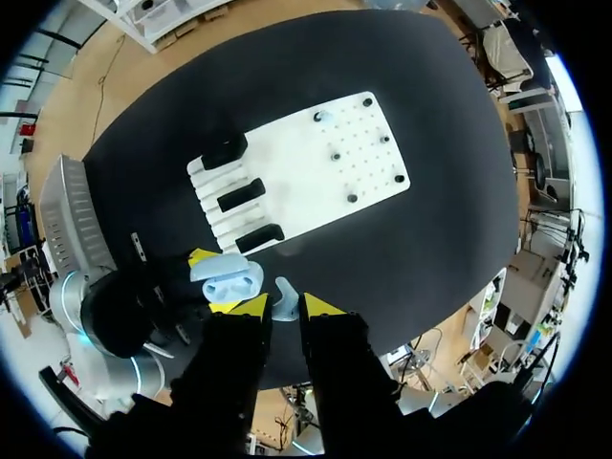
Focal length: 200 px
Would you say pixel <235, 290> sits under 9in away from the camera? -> Yes.
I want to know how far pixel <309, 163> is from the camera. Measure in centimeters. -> Approx. 25.9cm.
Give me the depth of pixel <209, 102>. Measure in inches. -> Approx. 9.7in.
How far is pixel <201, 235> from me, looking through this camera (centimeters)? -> Approx. 28.2cm.
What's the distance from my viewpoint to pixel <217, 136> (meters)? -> Approx. 0.257m.
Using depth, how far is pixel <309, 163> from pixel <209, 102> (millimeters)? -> Approx. 180mm.
